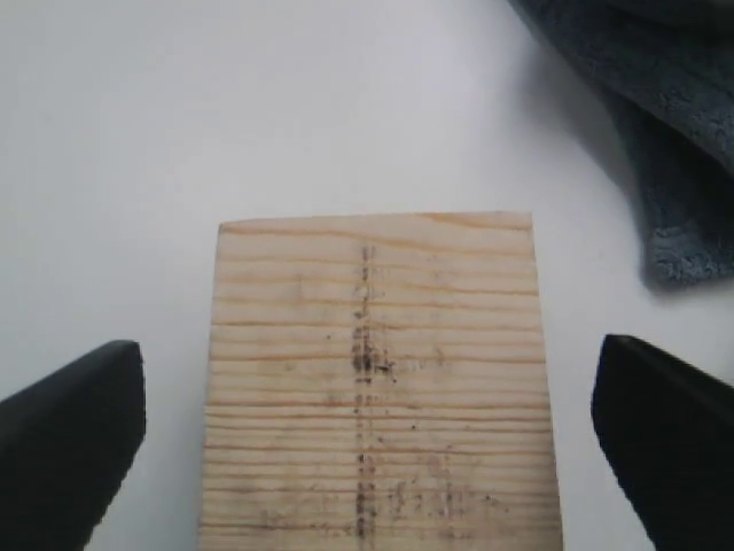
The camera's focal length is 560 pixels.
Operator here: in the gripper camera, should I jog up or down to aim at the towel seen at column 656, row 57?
up

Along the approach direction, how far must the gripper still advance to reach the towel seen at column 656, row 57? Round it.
0.11 meters

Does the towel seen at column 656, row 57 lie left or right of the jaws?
right

